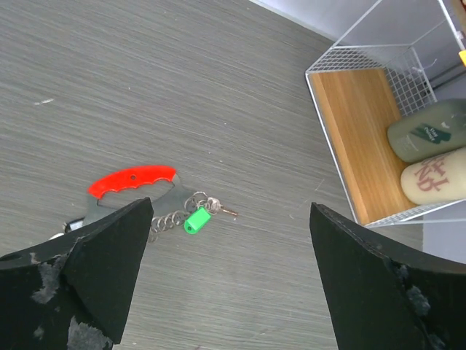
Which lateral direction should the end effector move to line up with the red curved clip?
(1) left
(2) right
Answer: 1
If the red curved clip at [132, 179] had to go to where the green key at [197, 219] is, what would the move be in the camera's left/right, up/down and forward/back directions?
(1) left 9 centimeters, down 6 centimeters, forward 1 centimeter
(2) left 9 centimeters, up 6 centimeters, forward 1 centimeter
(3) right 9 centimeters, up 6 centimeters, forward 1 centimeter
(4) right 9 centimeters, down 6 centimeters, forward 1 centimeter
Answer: 4
